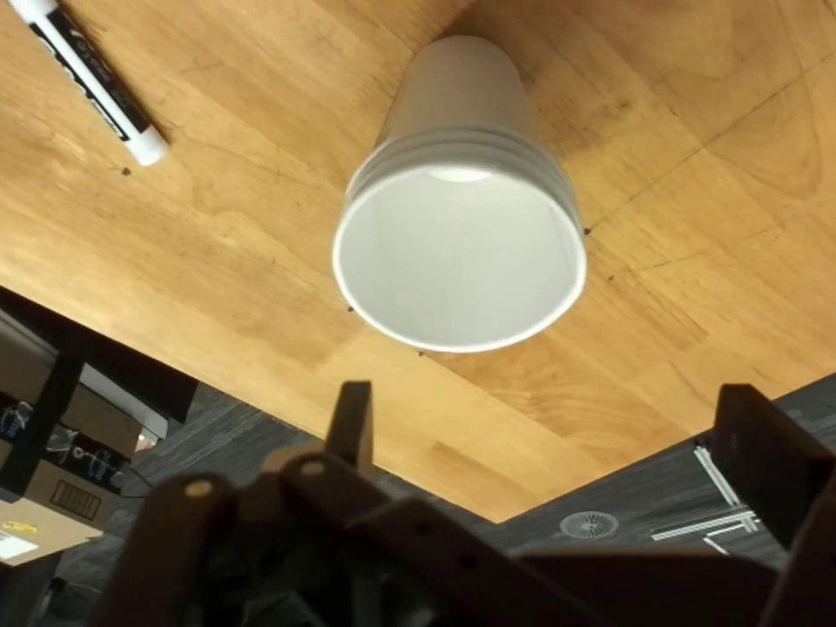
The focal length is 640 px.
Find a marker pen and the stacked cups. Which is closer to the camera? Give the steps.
Marker pen: pixel (92, 83), depth ≈ 31.0 cm
Stacked cups: pixel (461, 260), depth ≈ 25.5 cm
Comparison: 25.5 < 31.0
Closer to the camera: stacked cups
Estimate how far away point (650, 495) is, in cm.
230.0
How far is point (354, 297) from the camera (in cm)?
24.0
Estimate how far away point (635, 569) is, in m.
0.09
